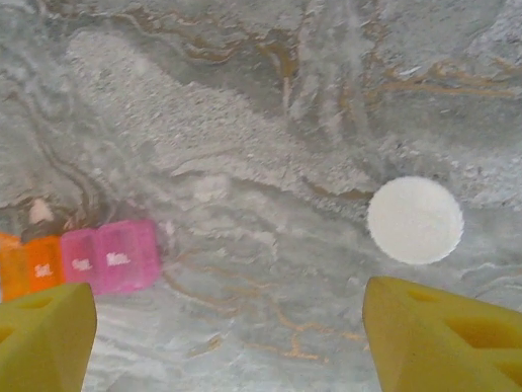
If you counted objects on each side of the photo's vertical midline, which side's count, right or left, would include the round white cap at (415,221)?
right

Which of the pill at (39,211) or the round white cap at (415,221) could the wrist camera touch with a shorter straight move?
the round white cap

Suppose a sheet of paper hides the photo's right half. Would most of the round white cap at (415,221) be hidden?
yes

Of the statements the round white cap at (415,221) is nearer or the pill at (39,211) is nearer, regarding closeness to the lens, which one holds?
the round white cap is nearer

